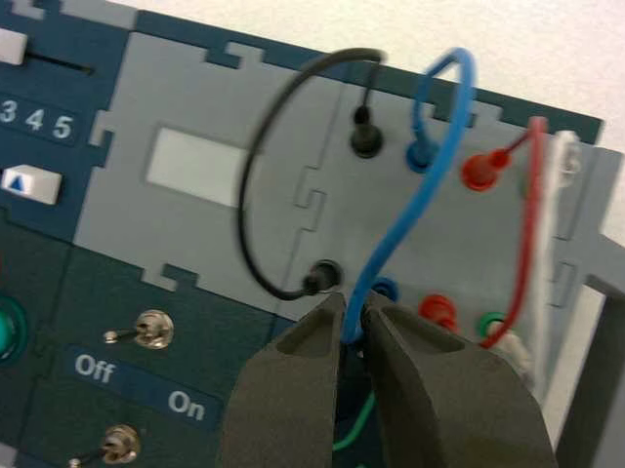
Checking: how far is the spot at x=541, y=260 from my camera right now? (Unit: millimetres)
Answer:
150 millimetres.
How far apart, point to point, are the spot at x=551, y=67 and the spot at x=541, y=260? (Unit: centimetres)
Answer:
14.5 centimetres.
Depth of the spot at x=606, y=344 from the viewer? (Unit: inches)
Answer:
6.3 inches.
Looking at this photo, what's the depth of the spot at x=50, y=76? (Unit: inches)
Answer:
7.6 inches.
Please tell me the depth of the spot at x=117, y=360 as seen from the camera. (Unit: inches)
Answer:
7.3 inches.
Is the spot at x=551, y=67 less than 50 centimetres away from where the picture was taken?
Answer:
Yes.
